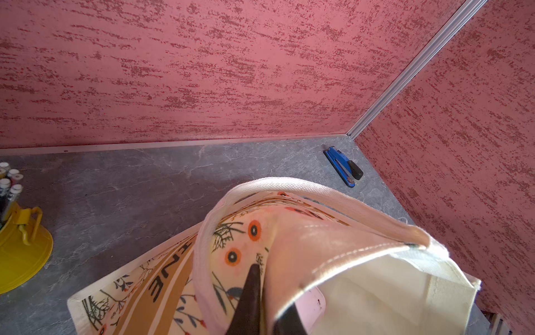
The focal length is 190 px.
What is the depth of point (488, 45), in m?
0.550
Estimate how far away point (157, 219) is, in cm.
36.8
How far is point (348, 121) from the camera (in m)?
0.829
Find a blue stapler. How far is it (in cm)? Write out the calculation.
Position in the image: (337, 157)
Edges: (327, 149), (355, 179)
Apparent span = sqrt((355 - 327)^2 + (179 - 149)^2) = 41 px
Physical span: about 13.8 cm
Distance = focal length * physical span / apparent span = 190 * 13.8 / 41 = 64.0 cm
